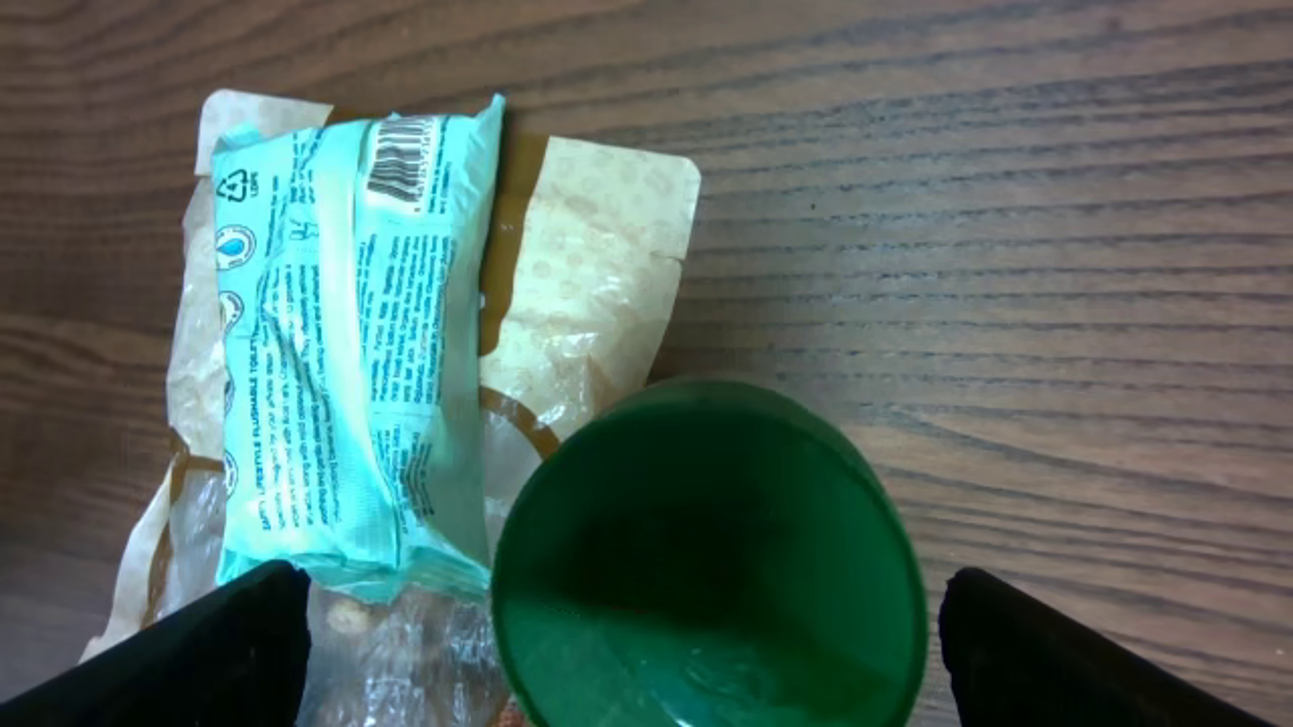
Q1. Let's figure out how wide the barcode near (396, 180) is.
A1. Around 1.3 centimeters

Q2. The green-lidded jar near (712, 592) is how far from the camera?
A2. Around 9.7 centimeters

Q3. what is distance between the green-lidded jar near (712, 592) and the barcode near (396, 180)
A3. Around 12.2 centimeters

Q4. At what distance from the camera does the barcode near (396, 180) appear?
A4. Around 15.9 centimeters

